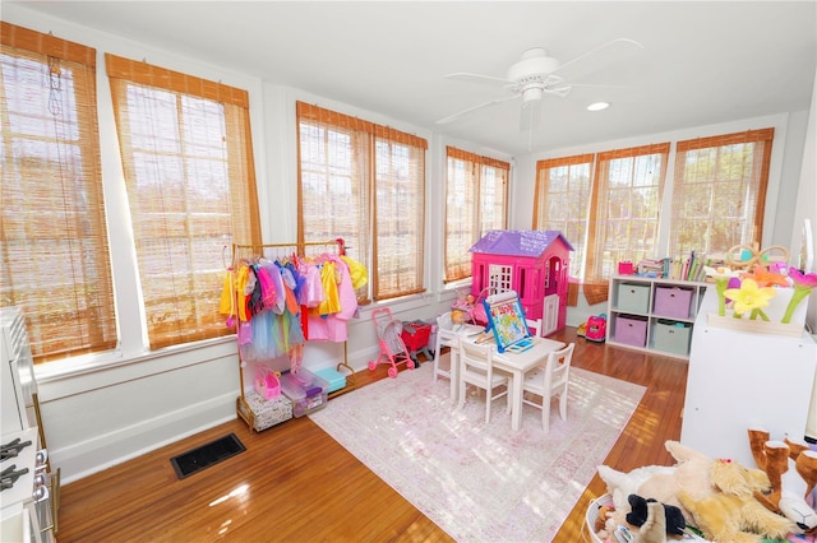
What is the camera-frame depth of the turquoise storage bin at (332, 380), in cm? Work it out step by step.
Edge pixels: (325, 367), (340, 390)
Actual size parallel to the image plane ≈ 23.3 cm
Size in the image = sqrt((340 - 325)^2 + (390 - 367)^2) = 27 px
Focal length ≈ 340 px
Depth = focal length * actual size / size in the image = 340 * 23.3 / 27 = 293.4 cm
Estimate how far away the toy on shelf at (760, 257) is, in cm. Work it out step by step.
Edge pixels: (725, 259), (788, 254)
Actual size parallel to the image plane ≈ 28.8 cm
Size in the image = sqrt((788 - 725)^2 + (259 - 254)^2) = 63 px
Depth = focal length * actual size / size in the image = 340 * 28.8 / 63 = 155.4 cm
